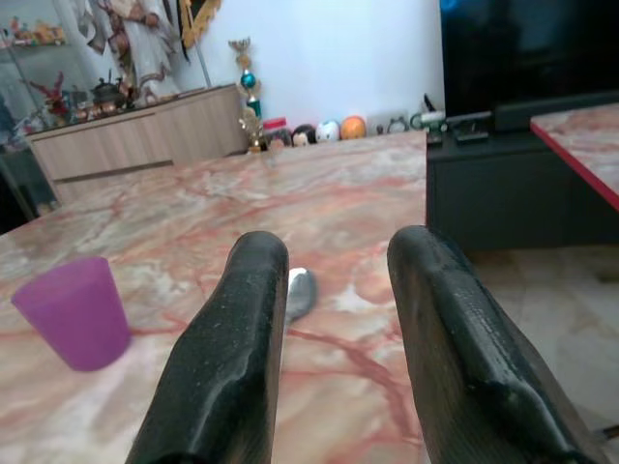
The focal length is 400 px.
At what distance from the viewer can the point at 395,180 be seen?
2.057 ft

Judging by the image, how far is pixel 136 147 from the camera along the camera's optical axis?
1272 millimetres

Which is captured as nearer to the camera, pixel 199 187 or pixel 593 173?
pixel 593 173

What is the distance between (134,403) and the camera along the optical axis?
286 mm

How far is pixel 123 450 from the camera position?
0.25 m

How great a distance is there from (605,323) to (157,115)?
5.044ft

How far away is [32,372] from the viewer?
347 mm

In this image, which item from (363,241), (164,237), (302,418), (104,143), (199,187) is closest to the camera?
(302,418)

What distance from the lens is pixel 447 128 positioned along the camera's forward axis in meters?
1.47

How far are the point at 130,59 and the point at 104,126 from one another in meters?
0.38

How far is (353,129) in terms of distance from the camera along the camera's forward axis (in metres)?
1.55

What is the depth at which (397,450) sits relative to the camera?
212mm

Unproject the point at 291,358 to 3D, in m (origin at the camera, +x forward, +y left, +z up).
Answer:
(0.295, 0.016, -0.098)

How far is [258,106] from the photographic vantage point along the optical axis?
5.528 feet

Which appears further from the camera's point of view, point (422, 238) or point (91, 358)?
point (91, 358)

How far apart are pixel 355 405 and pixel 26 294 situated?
10.88 inches

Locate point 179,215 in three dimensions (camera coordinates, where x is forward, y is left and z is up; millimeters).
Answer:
(683, 233, 23)

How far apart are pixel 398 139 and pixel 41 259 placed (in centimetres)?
72.0

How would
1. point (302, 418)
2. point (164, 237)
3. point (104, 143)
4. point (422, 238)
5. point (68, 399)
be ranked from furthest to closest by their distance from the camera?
1. point (104, 143)
2. point (164, 237)
3. point (68, 399)
4. point (302, 418)
5. point (422, 238)

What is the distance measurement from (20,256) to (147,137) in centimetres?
67.4

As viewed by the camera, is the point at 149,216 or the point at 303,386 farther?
the point at 149,216

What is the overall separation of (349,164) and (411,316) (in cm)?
69.4

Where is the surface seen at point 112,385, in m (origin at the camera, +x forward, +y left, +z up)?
(0.310, 0.160, -0.126)
